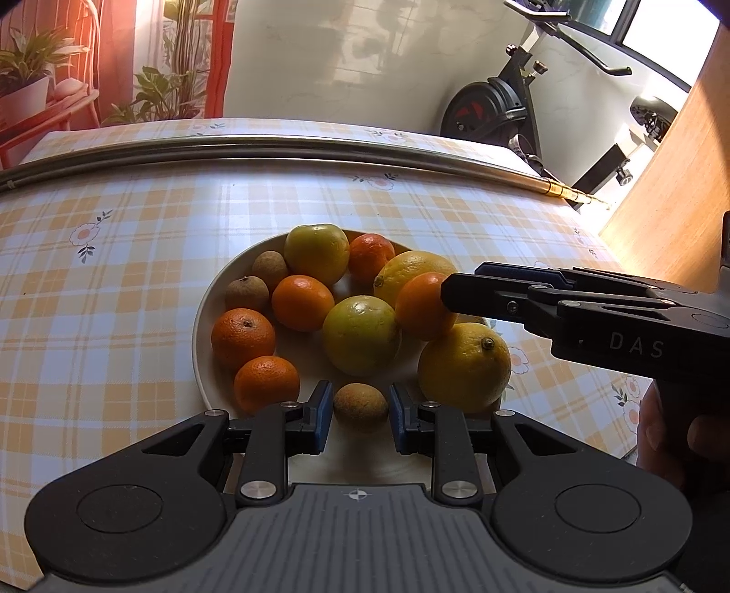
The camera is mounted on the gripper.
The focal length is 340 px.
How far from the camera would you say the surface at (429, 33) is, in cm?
Approximately 112 cm.
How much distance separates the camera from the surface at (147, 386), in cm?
Approximately 18 cm.
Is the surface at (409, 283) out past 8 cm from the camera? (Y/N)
Y.
